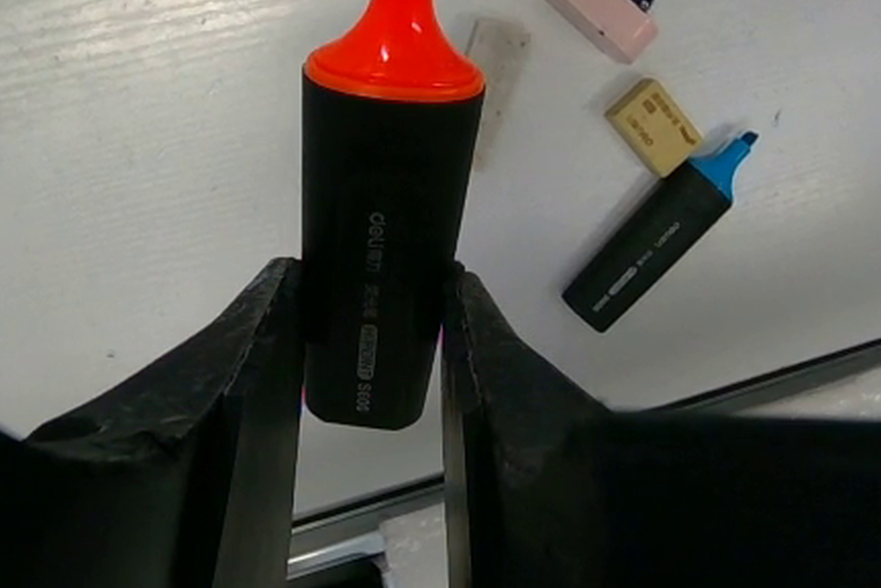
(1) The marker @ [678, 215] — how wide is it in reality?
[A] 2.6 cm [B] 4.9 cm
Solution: [A]
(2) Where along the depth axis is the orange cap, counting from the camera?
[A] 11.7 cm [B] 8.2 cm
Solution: [A]
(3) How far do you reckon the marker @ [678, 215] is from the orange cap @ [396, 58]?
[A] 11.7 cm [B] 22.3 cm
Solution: [B]
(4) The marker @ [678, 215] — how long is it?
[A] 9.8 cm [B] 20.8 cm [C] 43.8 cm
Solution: [A]
